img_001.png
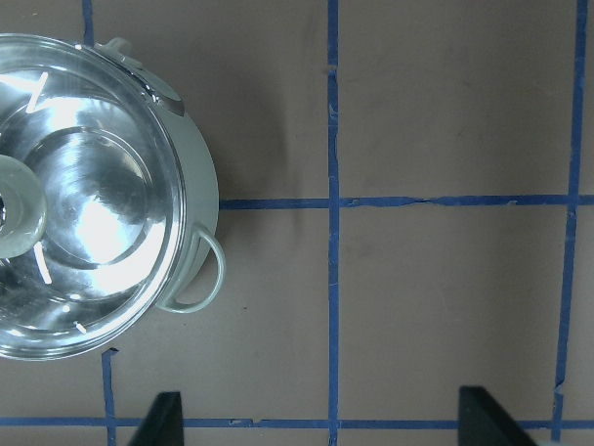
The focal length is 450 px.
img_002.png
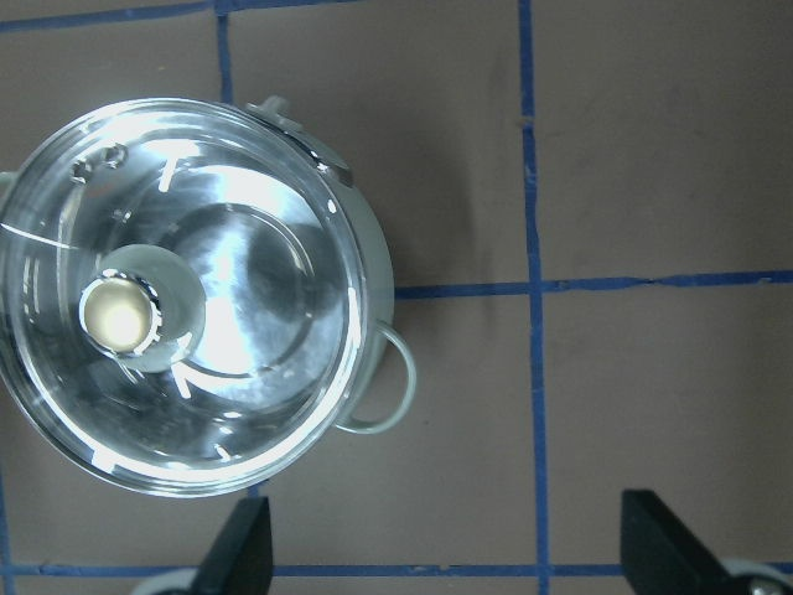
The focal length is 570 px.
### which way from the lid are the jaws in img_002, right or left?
right

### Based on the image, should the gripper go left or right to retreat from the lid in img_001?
right

